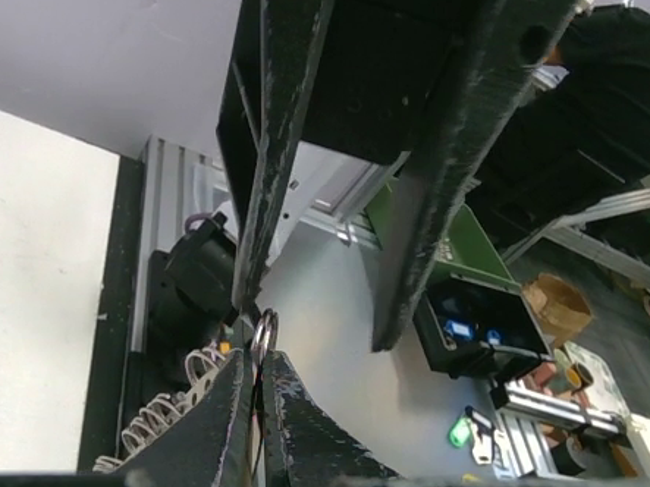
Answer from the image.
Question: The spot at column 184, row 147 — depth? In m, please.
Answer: about 0.839 m

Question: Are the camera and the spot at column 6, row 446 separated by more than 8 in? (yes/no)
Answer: yes

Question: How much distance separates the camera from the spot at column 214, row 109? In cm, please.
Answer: about 80.9 cm

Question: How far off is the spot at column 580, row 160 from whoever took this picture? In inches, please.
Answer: about 71.2 in

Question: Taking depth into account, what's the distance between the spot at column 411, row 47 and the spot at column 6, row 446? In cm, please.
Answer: about 43.4 cm

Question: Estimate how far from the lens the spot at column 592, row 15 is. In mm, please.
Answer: about 1700 mm

